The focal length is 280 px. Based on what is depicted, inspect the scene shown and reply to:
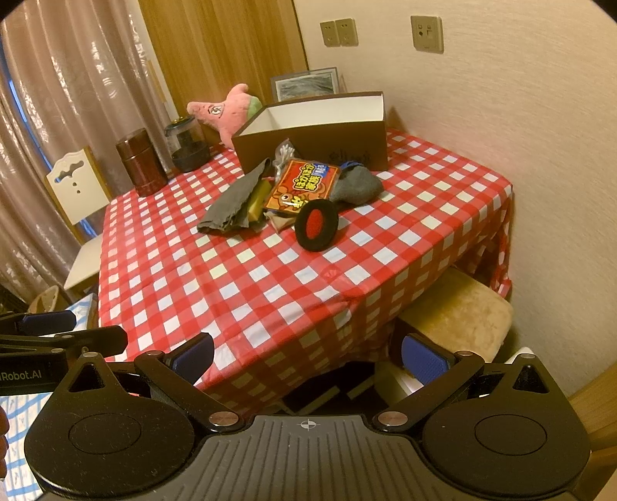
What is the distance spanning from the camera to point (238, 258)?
1.592ft

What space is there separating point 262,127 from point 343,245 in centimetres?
47.1

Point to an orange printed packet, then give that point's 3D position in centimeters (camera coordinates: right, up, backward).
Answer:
(301, 185), at (-1.3, 14.7, -51.0)

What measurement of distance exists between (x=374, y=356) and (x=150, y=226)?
0.648 m

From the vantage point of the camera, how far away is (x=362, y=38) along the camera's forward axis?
0.603m

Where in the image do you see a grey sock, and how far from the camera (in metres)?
(357, 185), 0.505 metres

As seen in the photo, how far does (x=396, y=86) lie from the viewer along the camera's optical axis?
62.9 cm

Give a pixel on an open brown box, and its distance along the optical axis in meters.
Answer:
[312, 145], 0.566 meters

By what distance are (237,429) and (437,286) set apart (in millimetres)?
610

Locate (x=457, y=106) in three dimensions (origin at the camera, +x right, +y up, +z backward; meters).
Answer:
(0.330, 0.356, -0.507)

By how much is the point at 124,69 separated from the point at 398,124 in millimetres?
1491

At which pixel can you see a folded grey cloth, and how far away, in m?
(231, 200), 0.539 m

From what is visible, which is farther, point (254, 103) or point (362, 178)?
point (254, 103)

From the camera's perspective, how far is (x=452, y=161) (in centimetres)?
56.1

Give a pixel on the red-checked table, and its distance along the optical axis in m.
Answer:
(247, 293), 0.425 m

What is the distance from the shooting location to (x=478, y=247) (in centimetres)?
57.0

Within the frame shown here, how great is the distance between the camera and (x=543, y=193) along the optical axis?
425mm

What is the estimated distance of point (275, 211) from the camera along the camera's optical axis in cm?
52.2

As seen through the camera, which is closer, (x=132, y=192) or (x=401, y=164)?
(x=401, y=164)

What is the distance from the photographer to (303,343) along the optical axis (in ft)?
1.260

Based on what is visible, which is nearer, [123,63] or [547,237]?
[547,237]

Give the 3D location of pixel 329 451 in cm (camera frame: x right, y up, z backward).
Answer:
(0.4, -3.6, -4.8)

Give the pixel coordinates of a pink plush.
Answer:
(228, 110)
